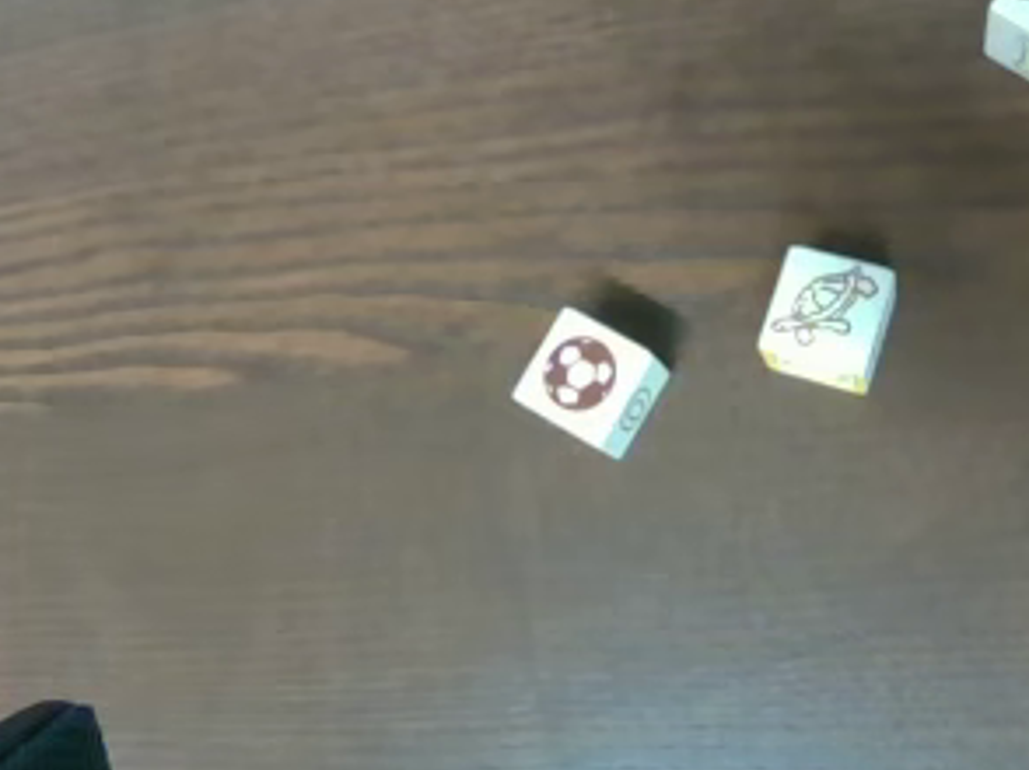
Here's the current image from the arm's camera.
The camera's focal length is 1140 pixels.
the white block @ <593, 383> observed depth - 31.5 cm
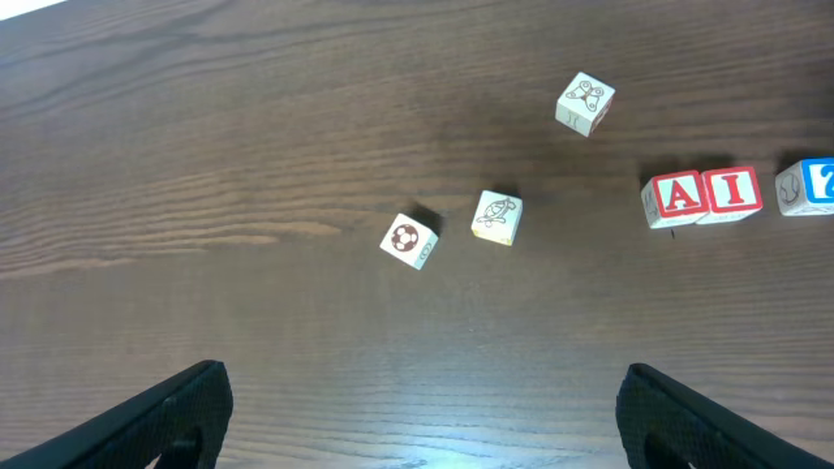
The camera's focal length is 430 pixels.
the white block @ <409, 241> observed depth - 31.5 cm
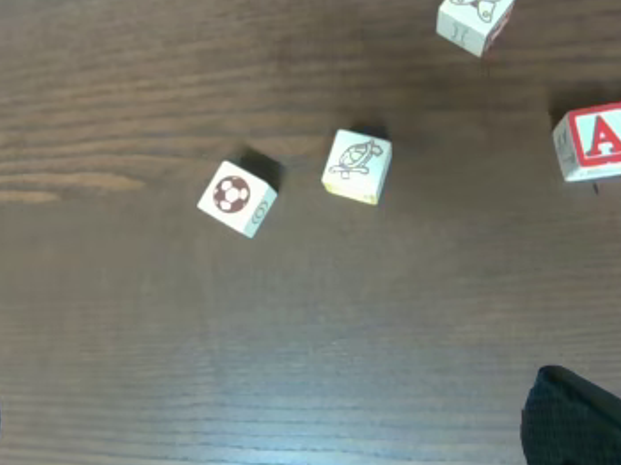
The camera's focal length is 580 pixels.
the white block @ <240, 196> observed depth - 31.6 cm
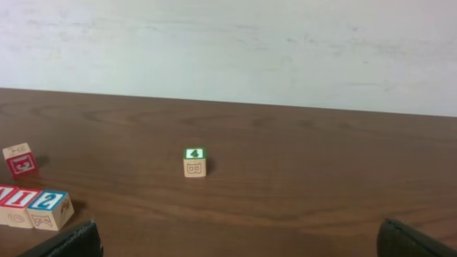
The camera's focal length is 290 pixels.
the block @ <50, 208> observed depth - 29.2 cm
